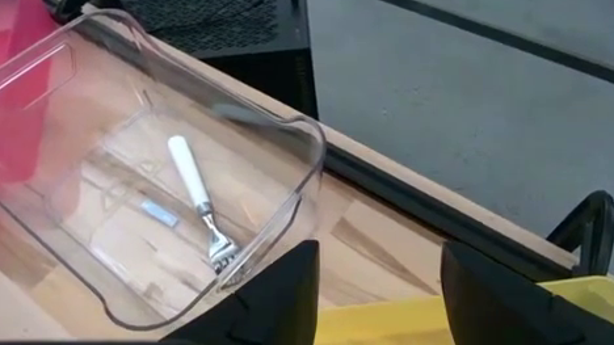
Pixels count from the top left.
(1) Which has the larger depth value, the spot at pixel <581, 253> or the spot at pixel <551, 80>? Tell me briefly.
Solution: The spot at pixel <551, 80> is the more distant one.
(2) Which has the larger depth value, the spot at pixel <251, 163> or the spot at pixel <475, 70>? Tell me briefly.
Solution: The spot at pixel <475, 70> is the more distant one.
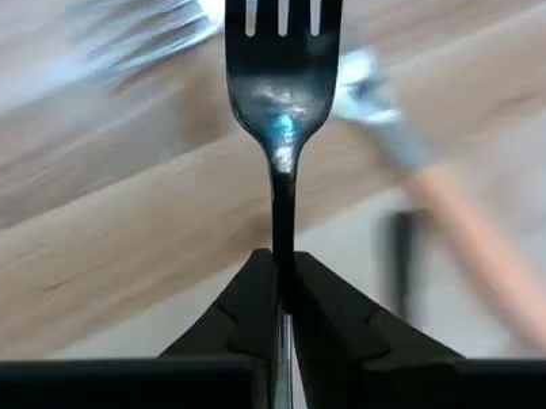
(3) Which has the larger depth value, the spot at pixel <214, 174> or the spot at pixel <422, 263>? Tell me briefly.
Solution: The spot at pixel <422, 263> is the more distant one.
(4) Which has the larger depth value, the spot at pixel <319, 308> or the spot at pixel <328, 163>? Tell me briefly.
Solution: The spot at pixel <328, 163> is the more distant one.
